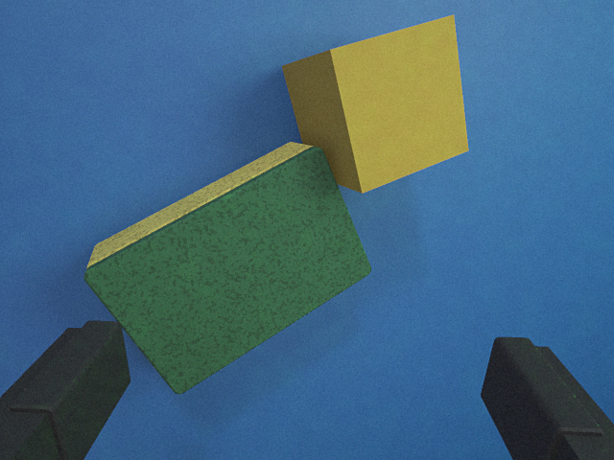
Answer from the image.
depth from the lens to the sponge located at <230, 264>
approx. 5.9 in
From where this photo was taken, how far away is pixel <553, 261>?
approx. 10.7 in
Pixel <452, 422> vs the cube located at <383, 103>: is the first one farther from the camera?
yes
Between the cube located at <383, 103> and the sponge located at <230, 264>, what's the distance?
approx. 3.2 in
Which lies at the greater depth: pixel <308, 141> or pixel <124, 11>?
pixel <308, 141>
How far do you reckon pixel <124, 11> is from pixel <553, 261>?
approx. 11.4 in
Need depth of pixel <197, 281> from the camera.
approx. 5.8 in
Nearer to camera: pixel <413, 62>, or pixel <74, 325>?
pixel <413, 62>
